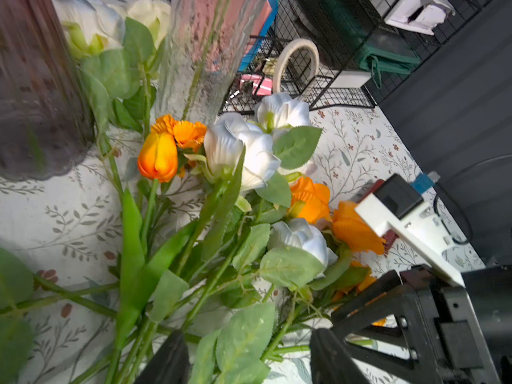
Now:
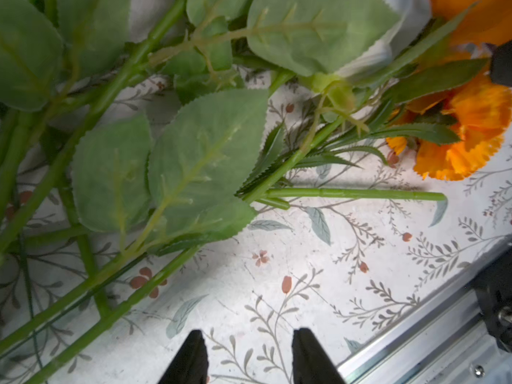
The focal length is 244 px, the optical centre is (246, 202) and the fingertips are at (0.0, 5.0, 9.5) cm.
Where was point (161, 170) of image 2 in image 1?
[223, 348]
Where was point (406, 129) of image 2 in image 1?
[340, 302]
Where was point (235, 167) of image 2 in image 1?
[260, 342]
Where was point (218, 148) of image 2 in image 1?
[253, 333]
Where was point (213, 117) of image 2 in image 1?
[250, 317]
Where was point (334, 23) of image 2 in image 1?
[298, 267]
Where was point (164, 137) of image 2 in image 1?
[225, 329]
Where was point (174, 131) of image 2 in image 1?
[230, 325]
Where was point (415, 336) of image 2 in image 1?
out of view
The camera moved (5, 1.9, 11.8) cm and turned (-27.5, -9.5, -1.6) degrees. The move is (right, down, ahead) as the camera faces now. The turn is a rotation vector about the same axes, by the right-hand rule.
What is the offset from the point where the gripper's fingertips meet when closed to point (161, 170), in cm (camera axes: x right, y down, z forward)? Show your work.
Match in image 1: (223, 348)
Lens distortion: small
Without the rotation = (223, 348) rotated by (27.5, 9.5, 1.6) degrees = (263, 216)
Parallax in x = 263 - 161 = 102 px
Pixels from centre = 263 - 246 = 17 px
Depth = (focal length * move right - pixels from centre * move ahead) / parallax = (244 * 5 - 17 * 11.8) / 102 = (1220 - 200.6) / 102 = 1019.4 / 102 = 10.0 cm
Right of the camera = (x - centre x) * depth / focal length = (161 - 246) * 10.0 / 244 = -3.5 cm
Down from the camera = (y - centre y) * depth / focal length = (170 - 202) * 10.0 / 244 = -1.3 cm
Offset = (right, down, depth) - fingertips = (-3.5, -1.3, 10.0) - (0.0, 5.0, 9.5) = (-3.5, -6.3, 0.5) cm
Between the fingers? no
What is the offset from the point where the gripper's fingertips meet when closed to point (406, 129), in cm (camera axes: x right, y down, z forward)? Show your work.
Match in image 1: (340, 302)
Lens distortion: small, but non-square pixels can throw off triangulation
Depth: about 15.5 cm
Right of the camera: about 10.2 cm
Down from the camera: about -4.4 cm
Offset = (right, down, depth) - fingertips = (10.2, -4.4, 15.5) - (0.0, 5.0, 9.5) = (10.2, -9.4, 6.0) cm
Between the fingers? no
